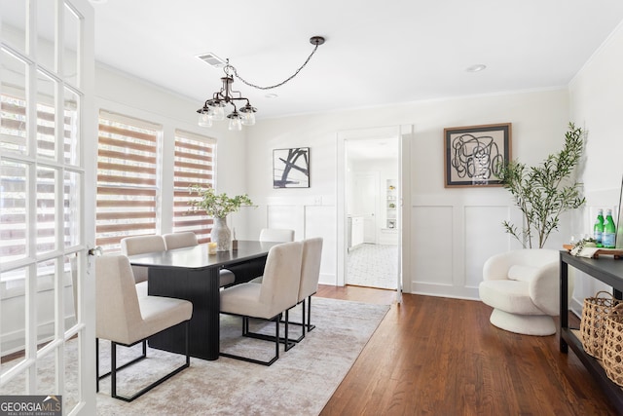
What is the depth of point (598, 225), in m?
2.61
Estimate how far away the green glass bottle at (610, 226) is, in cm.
245.7
